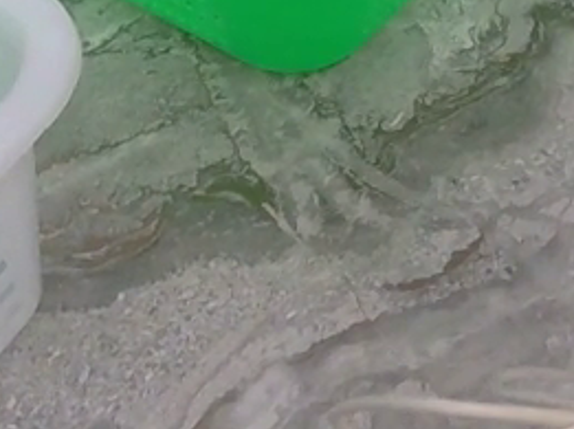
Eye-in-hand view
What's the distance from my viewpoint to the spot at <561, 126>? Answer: 32.3 centimetres from the camera.
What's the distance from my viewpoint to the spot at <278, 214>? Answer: 31.3 centimetres from the camera.
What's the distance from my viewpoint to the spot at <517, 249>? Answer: 29.1 centimetres from the camera.
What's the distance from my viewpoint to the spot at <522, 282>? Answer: 28.3 centimetres from the camera.
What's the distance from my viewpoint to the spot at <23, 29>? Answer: 22.3 centimetres from the camera.
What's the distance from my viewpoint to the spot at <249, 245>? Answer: 30.7 centimetres from the camera.
